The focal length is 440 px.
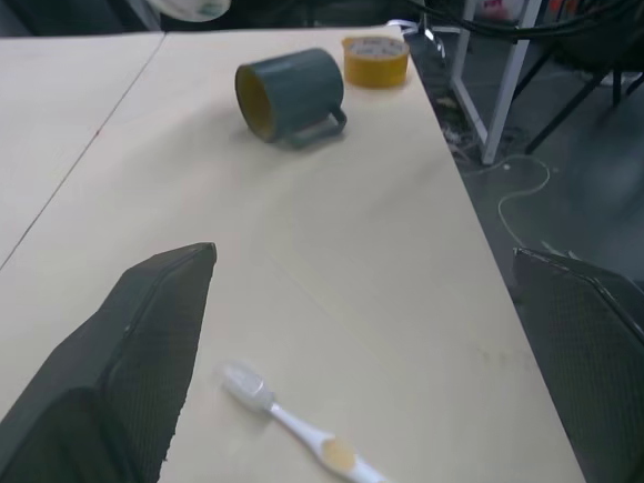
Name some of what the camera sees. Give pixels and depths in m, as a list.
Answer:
- yellow tape roll (376,59): 0.564 m

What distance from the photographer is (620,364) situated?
6.5 cm

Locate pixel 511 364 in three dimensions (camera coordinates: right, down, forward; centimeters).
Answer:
(12.4, 8.1, 28.5)

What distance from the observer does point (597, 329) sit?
0.07 meters

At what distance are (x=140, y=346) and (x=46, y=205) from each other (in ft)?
1.48

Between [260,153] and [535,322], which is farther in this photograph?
[260,153]

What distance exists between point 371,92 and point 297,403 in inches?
17.49

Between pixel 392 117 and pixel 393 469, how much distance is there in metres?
0.41

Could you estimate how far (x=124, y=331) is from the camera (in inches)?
2.52

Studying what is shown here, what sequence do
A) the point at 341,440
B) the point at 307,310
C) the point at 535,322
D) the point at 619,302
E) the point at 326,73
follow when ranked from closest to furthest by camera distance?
the point at 619,302, the point at 535,322, the point at 341,440, the point at 307,310, the point at 326,73

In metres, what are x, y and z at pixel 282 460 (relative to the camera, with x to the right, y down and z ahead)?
(-0.022, 0.124, 0.250)

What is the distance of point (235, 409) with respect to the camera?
273 millimetres

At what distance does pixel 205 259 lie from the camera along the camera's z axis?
98 mm

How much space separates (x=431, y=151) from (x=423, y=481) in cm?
33.7

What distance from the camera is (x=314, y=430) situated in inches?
10.12

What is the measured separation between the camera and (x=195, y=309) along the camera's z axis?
9.0 centimetres

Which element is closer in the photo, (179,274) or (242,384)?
(179,274)

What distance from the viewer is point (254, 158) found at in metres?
0.48
